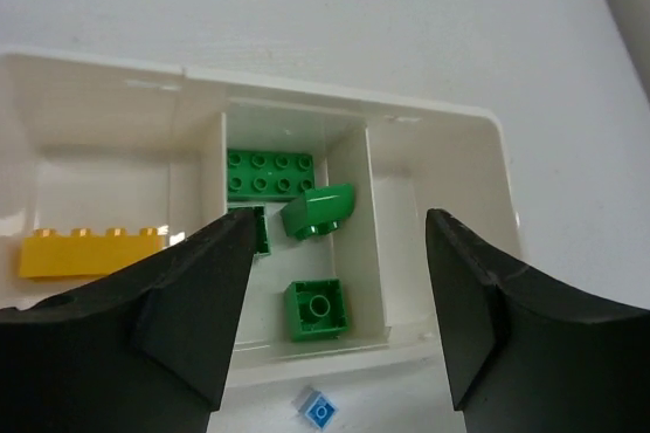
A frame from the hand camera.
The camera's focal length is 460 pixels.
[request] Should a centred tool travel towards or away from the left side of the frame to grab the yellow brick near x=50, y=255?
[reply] towards
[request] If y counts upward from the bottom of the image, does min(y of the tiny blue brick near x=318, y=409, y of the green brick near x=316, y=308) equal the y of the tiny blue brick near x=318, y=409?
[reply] yes
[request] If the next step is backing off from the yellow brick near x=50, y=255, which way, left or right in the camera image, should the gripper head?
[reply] right
